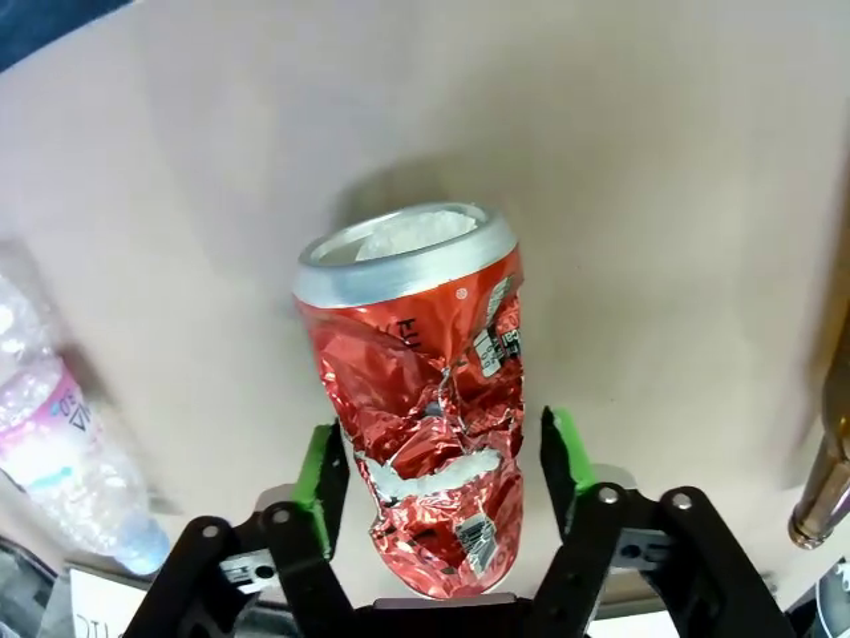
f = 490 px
Camera distance of the dented red can?
A: 74.9 cm
B: 20.7 cm
C: 39.4 cm
D: 10.9 cm
Answer:
D
Would you mind estimating how wide the dented red can is?
A: 1.4 cm
B: 2.6 cm
C: 8.9 cm
D: 4.8 cm
Answer:
D
